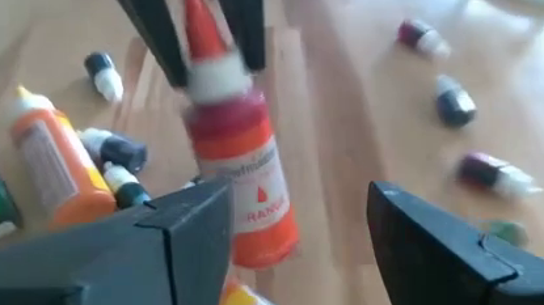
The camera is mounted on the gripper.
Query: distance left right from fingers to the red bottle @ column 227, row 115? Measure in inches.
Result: Left by 1 inch
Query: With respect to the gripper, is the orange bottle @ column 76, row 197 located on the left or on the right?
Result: Left
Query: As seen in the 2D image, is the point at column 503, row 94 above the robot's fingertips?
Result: Yes
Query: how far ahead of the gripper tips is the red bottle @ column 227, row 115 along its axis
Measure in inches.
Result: ~2 inches
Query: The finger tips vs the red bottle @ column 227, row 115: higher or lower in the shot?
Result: Lower
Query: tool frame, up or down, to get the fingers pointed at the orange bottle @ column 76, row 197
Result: Down
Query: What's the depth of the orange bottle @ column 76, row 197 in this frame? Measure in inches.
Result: ~8 inches
